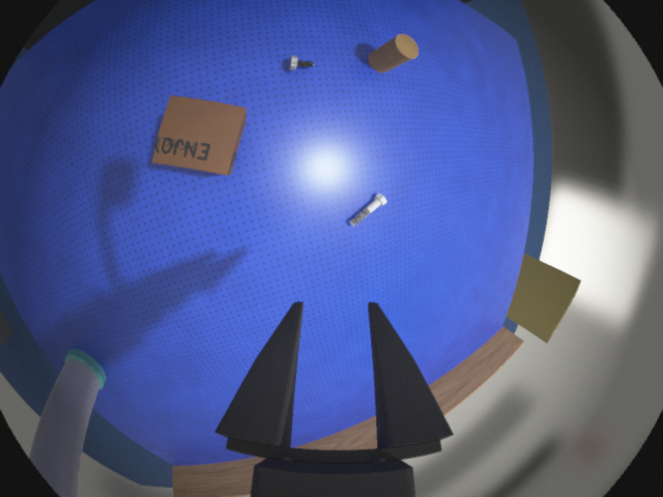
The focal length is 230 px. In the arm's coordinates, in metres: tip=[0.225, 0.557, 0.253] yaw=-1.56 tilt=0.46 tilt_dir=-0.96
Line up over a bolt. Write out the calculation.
Bolt: at (369, 209)
Where the gripper would land: (287, 235)
Offset right in the image ~ 0.105 m
Offset up in the image ~ 0.026 m
Image right, in the arm's axes = (cos(yaw), sin(yaw)) = (cos(-1.56), sin(-1.56)) = (0.011, -1.000)
Image up, in the arm's axes = (-sin(yaw), cos(yaw)) = (1.000, 0.011)
Move = offset right * image right + offset up * image up = 0.105 * (0.011, -1.000) + 0.026 * (1.000, 0.011) = (0.027, -0.105) m
New position = tip + move = (0.225, 0.557) + (0.027, -0.105) = (0.252, 0.452) m
Length of the move = sqrt(0.027**2 + (-0.105)**2) = 0.108 m
Lined up to begin with (within 0.02 m)? 0.108 >= 0.02, so no
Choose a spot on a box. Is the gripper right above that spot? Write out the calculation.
Box: at (200, 135)
Where the gripper would land: (287, 235)
Offset right in the image ~ -0.081 m
Offset up in the image ~ 0.115 m
Image right, in the arm's axes = (cos(yaw), sin(yaw)) = (cos(-1.56), sin(-1.56)) = (0.011, -1.000)
Image up, in the arm's axes = (-sin(yaw), cos(yaw)) = (1.000, 0.011)
Move = offset right * image right + offset up * image up = -0.081 * (0.011, -1.000) + 0.115 * (1.000, 0.011) = (0.114, 0.082) m
New position = tip + move = (0.225, 0.557) + (0.114, 0.082) = (0.339, 0.639) m
Length of the move = sqrt(0.114**2 + 0.082**2) = 0.140 m
Lined up (within 0.02 m)? 0.140 >= 0.02, so no
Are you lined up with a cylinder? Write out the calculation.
Cylinder: at (394, 53)
Where the gripper would land: (287, 235)
Offset right in the image ~ 0.115 m
Offset up in the image ~ 0.225 m
Image right, in the arm's axes = (cos(yaw), sin(yaw)) = (cos(-1.56), sin(-1.56)) = (0.011, -1.000)
Image up, in the arm's axes = (-sin(yaw), cos(yaw)) = (1.000, 0.011)
Move = offset right * image right + offset up * image up = 0.115 * (0.011, -1.000) + 0.225 * (1.000, 0.011) = (0.226, -0.113) m
New position = tip + move = (0.225, 0.557) + (0.226, -0.113) = (0.451, 0.444) m
Length of the move = sqrt(0.226**2 + (-0.113)**2) = 0.253 m
Lined up (within 0.02 m)? 0.253 >= 0.02, so no
